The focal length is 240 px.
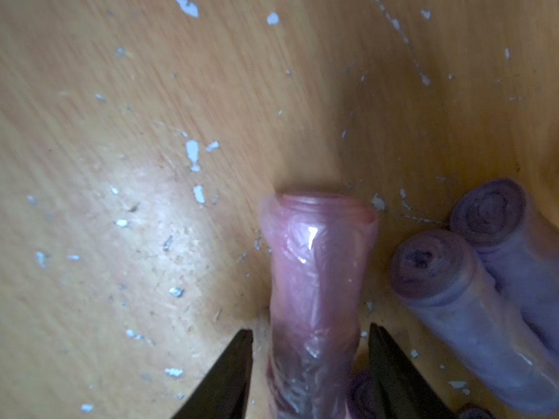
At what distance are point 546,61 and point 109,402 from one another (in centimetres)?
25.5

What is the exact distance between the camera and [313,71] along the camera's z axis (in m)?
0.095

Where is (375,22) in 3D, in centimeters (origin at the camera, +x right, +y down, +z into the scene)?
(4.1, -7.3, 9.4)

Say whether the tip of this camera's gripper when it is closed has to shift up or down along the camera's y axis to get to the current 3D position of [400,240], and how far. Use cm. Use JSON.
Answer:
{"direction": "up", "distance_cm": 3.5}

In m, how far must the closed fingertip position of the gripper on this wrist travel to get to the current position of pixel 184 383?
0.060

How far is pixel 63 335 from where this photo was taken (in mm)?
102

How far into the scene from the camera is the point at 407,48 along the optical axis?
9.7 centimetres

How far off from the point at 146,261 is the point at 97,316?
0.028 m

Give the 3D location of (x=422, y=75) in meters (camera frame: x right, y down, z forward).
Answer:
(0.065, -0.057, 0.100)

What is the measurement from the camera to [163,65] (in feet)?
0.295

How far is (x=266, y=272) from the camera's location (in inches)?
4.19

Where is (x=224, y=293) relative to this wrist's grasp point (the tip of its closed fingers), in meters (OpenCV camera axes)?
(-0.035, -0.016, 0.011)

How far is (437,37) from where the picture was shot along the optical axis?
9.8 centimetres

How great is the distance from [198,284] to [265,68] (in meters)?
0.087

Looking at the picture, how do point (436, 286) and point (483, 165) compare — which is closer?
point (436, 286)

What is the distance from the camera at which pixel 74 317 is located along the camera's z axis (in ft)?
0.333

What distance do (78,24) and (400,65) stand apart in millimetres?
121

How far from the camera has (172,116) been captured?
93mm

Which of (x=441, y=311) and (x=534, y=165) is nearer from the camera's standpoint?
(x=441, y=311)

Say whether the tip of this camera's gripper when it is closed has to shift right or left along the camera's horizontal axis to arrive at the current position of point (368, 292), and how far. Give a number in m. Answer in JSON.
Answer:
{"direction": "right", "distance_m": 0.034}

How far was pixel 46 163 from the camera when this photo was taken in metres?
0.092

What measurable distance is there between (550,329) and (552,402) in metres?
0.031

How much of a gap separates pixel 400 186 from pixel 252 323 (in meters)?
0.091

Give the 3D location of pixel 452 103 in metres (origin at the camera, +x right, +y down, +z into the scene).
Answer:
(0.083, -0.047, 0.103)
